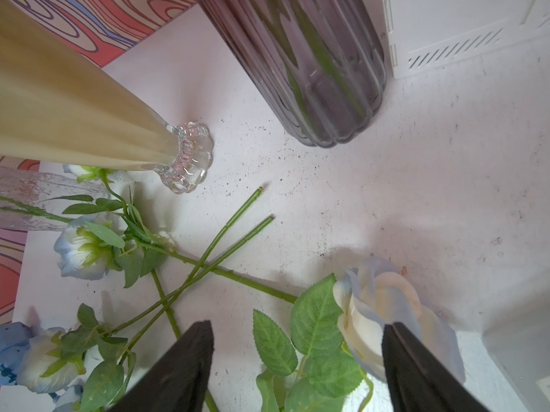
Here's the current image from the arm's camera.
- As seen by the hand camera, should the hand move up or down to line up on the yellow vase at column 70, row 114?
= up
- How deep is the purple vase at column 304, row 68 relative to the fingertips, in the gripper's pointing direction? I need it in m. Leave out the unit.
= 0.110
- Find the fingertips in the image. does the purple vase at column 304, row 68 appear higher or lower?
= higher
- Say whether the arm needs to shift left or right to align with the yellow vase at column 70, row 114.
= left
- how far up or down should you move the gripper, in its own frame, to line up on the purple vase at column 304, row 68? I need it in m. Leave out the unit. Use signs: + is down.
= -0.093
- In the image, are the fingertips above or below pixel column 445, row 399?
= above
